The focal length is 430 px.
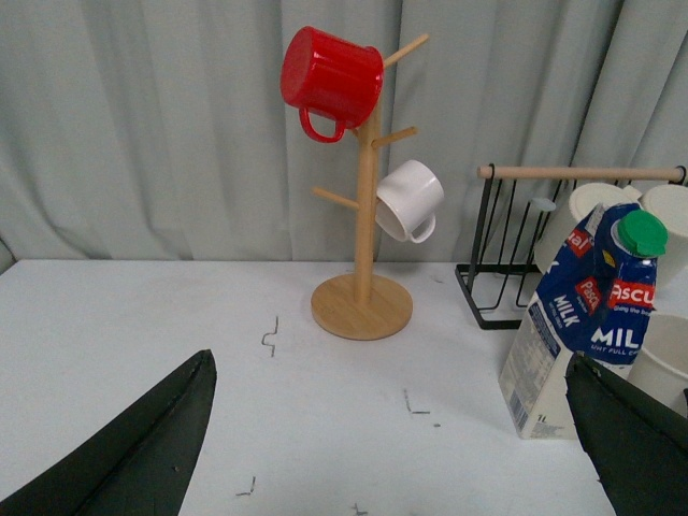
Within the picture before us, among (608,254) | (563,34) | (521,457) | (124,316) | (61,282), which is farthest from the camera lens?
(61,282)

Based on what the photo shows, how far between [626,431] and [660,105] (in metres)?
0.568

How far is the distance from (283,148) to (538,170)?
0.978 feet

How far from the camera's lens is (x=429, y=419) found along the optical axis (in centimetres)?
40.2

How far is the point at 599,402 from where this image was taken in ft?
0.289

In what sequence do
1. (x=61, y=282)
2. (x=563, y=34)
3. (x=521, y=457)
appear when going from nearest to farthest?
(x=521, y=457) < (x=563, y=34) < (x=61, y=282)

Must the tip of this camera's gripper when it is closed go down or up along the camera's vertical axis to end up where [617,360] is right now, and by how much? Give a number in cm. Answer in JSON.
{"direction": "down", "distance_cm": 4.7}

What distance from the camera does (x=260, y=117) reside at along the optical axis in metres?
0.502

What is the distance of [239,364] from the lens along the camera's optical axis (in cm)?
45.9

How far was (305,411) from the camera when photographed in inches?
16.10

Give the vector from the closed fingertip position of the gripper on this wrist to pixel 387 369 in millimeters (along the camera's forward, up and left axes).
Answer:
(355, -90, -37)

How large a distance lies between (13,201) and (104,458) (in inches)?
25.56

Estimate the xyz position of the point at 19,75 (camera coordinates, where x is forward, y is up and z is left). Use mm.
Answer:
(468, 208, 357)

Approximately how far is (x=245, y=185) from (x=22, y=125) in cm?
26.7

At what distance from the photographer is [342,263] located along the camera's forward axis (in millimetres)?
637

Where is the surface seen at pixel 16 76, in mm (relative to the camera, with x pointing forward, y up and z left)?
(469, 207, 361)

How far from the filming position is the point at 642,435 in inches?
3.05

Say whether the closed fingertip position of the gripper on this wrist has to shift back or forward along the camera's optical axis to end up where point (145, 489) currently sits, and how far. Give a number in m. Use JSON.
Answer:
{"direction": "back", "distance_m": 0.030}

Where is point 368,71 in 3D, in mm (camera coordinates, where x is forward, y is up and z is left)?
(365, 165, -21)

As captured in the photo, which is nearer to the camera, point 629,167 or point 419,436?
point 419,436

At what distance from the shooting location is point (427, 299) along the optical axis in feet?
1.852

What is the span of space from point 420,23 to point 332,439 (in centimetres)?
41.7

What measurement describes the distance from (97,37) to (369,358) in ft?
1.461

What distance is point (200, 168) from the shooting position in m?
0.527

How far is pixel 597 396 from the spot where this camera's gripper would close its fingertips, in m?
0.046

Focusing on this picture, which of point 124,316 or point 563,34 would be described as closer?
point 563,34

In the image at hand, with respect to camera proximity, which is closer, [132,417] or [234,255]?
[132,417]
